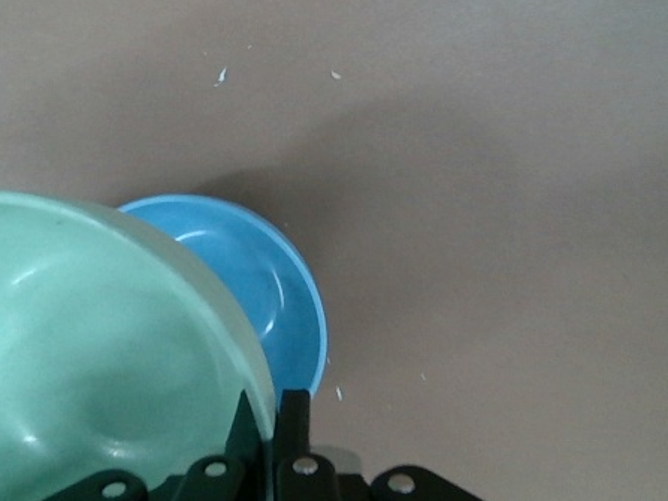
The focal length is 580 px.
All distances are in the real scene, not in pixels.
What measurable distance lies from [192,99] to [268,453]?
210 millimetres

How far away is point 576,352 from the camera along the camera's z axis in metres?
0.319

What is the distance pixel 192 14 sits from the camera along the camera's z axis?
28.4cm

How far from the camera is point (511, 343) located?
0.321m

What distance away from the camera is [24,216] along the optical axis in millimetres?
165

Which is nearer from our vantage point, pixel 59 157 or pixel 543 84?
pixel 543 84

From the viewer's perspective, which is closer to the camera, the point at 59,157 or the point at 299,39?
the point at 299,39

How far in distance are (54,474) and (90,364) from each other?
0.121ft

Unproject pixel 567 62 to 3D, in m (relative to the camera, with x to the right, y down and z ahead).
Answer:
(0.113, -0.092, 0.278)

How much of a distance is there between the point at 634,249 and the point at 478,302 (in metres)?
0.083

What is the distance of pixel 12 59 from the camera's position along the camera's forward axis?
296 mm

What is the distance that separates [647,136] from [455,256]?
0.111 metres

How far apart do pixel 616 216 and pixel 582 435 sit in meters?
0.126

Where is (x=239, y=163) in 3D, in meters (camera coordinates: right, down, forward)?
(-0.050, -0.046, 0.304)

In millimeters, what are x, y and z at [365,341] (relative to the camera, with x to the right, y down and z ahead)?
(17, 50, 327)

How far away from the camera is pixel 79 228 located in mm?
171

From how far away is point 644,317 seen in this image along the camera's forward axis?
1.021 feet

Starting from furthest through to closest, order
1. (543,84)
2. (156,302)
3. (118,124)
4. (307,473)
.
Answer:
1. (118,124)
2. (543,84)
3. (156,302)
4. (307,473)

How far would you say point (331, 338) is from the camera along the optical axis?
1.073ft

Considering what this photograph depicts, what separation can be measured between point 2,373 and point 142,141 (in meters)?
0.155

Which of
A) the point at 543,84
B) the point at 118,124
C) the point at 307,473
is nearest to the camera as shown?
the point at 307,473

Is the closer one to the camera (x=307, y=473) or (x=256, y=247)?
(x=307, y=473)

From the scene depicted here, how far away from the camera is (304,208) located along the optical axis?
0.308m
